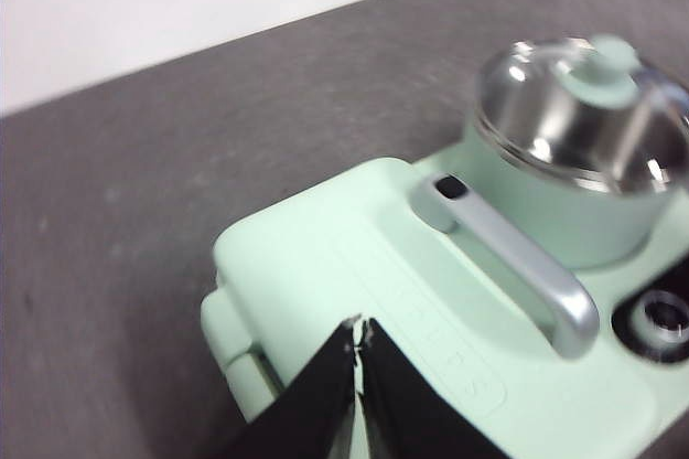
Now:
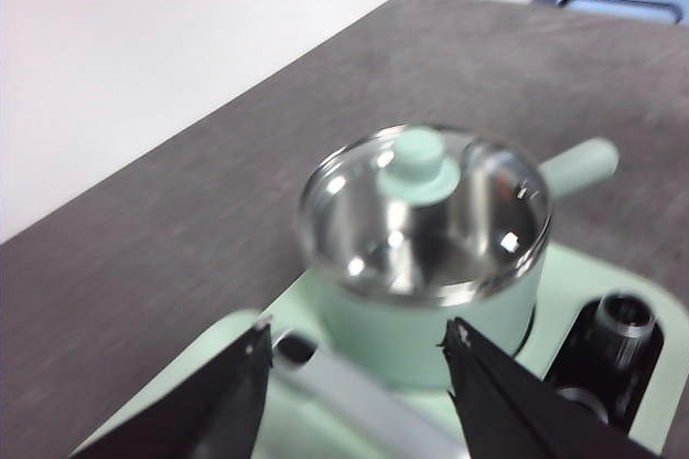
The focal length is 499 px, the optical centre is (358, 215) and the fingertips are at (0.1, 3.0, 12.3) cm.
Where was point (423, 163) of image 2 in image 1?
[610, 68]
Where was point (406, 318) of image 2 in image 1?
[552, 187]
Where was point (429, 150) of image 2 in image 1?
[621, 57]
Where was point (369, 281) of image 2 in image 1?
[527, 151]
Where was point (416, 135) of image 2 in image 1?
[612, 41]
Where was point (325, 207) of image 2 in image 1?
[502, 87]
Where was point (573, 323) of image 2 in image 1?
[688, 257]
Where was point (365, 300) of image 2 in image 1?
[519, 163]
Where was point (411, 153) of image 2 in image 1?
[604, 55]
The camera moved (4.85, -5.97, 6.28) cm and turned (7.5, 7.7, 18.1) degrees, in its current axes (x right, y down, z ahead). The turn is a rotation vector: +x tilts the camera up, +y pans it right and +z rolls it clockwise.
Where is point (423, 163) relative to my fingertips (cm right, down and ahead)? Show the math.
Match in image 1: (610, 68)
Lens distortion: small
Without the rotation = (610, 68) rotated by (-7.5, -7.7, -18.1) degrees = (482, 87)
Parallax in y = 87 - 163 = -76 px
Pixels from centre = 87 - 215 = -128 px
Depth = (focal length * move down - pixels from centre * move ahead) / parallax = (499 * (-5.97) - (-128) * 6.28) / (-76) = (-2979.03 - (-803.84)) / (-76) = -2175.19 / (-76) = 28.6 cm
Right of the camera = (x - centre x) * depth / focal length = (423 - 358) * 28.6 / 499 = 3.7 cm
Down from the camera = (y - centre y) * depth / focal length = (163 - 215) * 28.6 / 499 = -3.0 cm
From the fingertips = (right, down, depth) - fingertips = (3.7, -3.0, 28.6) - (0.1, 3.0, 12.3) = (3.6, -6.0, 16.3) cm
Would closing now pinch that exact spot? no
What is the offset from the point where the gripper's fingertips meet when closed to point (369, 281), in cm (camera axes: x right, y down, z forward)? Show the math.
Match in image 1: (527, 151)
Lens distortion: small
Without the rotation = (527, 151) rotated by (-7.5, -7.7, -18.1) degrees = (438, 180)
Parallax in y = 180 - 281 = -101 px
Pixels from centre = 180 - 215 = -35 px
Depth = (focal length * move down - pixels from centre * move ahead) / parallax = (499 * (-5.97) - (-35) * 6.28) / (-101) = (-2979.03 - (-219.8)) / (-101) = -2759.23 / (-101) = 27.3 cm
Right of the camera = (x - centre x) * depth / focal length = (369 - 358) * 27.3 / 499 = 0.6 cm
Down from the camera = (y - centre y) * depth / focal length = (281 - 215) * 27.3 / 499 = 3.6 cm
From the fingertips = (right, down, depth) - fingertips = (0.6, 3.6, 27.3) - (0.1, 3.0, 12.3) = (0.5, 0.6, 15.0) cm
Would closing now pinch that exact spot? no
